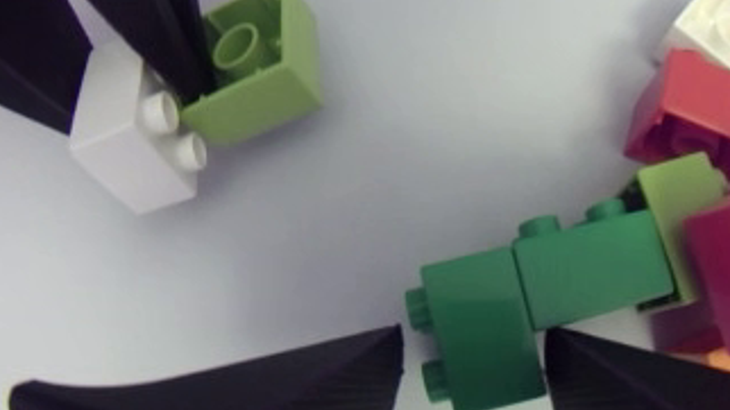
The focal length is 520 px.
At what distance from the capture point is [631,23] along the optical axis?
0.470 feet

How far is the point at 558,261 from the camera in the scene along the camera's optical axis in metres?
0.098

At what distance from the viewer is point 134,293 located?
0.149m

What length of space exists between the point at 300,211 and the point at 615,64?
0.104 m

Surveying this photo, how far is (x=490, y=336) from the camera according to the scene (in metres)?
0.097

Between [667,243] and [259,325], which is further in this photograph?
[259,325]

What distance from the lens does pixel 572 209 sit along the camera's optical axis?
13.1 cm

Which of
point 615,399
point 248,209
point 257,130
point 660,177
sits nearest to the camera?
point 615,399

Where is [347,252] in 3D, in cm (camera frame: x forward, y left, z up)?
(13.9, 0.5, -1.3)

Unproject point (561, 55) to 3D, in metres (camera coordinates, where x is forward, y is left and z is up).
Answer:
(0.144, -0.058, 0.046)

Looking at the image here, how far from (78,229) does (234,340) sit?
0.238ft

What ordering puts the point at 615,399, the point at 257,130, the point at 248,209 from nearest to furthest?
the point at 615,399, the point at 257,130, the point at 248,209

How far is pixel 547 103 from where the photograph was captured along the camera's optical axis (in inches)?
5.54

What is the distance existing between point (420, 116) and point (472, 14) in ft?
0.130

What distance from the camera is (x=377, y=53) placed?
0.509 ft

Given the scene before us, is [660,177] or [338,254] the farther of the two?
[338,254]

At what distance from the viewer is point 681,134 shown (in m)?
0.111

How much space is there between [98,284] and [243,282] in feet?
0.180

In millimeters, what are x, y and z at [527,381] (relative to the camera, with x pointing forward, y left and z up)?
(93, -31, -35)

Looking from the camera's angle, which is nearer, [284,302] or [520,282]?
[520,282]

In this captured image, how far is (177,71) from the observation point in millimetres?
107

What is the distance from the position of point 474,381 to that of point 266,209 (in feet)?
0.259
